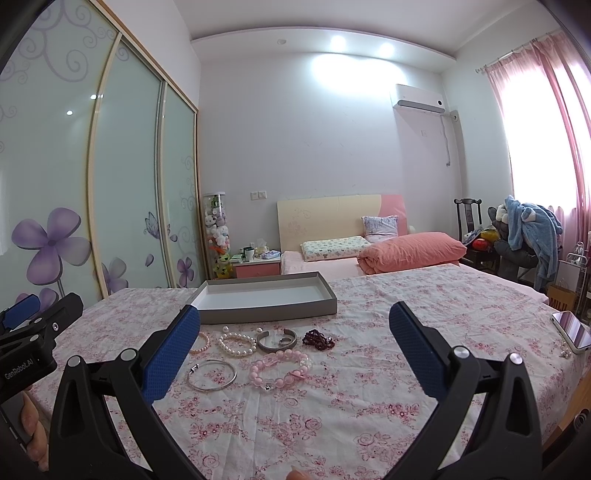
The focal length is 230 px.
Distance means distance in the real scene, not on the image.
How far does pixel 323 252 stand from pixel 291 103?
1764 mm

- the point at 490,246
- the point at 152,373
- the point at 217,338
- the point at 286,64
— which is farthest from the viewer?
the point at 286,64

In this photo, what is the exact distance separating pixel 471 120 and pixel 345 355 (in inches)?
134.43

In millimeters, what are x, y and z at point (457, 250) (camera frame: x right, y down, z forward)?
(1085, 72, 1247)

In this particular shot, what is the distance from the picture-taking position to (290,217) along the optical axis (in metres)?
2.424

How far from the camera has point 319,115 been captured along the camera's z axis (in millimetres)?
2379

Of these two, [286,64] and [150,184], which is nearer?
[150,184]

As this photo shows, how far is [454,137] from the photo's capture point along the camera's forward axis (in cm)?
248.6

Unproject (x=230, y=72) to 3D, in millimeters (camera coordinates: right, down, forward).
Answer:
(-827, -2121, 2240)

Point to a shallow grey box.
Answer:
(266, 308)

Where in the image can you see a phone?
(573, 330)

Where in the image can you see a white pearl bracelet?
[237, 345]

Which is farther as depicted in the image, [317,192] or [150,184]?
[317,192]

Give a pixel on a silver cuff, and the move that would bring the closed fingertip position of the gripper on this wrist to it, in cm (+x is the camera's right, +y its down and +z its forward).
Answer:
[277,340], offset (-3.1, 13.4, 22.9)

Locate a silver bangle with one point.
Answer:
[211, 374]

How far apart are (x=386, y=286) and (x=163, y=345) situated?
22.41 inches

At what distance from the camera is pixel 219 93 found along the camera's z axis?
2.273m

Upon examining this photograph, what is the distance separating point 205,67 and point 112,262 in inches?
106.63

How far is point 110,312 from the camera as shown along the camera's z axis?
0.434m

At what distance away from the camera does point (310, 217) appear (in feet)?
7.987

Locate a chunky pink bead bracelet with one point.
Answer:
[278, 369]

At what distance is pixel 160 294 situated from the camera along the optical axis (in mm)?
602

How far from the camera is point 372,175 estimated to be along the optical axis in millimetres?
2496
